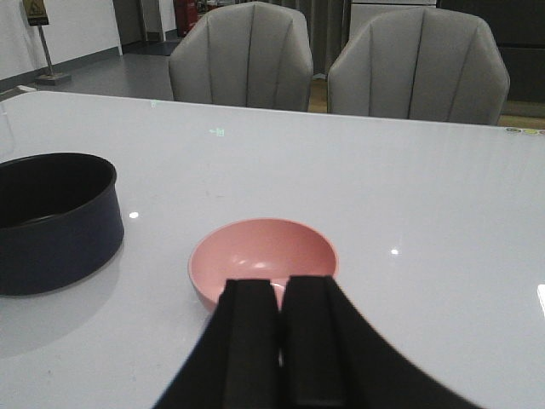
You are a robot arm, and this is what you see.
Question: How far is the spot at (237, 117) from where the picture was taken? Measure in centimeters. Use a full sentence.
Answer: The camera is separated from the spot at (237, 117) by 89.5 cm.

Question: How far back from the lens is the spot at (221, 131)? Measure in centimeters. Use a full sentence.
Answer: From the viewpoint of this photo, the spot at (221, 131) is 82.2 cm away.

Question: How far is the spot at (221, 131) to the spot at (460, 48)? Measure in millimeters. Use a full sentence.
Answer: The distance of the spot at (221, 131) from the spot at (460, 48) is about 769 mm.

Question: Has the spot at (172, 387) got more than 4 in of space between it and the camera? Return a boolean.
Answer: False

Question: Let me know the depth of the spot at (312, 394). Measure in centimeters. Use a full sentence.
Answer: The z-distance from the camera to the spot at (312, 394) is 7.8 cm.

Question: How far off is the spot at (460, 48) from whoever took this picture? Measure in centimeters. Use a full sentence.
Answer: The spot at (460, 48) sits 117.5 cm from the camera.

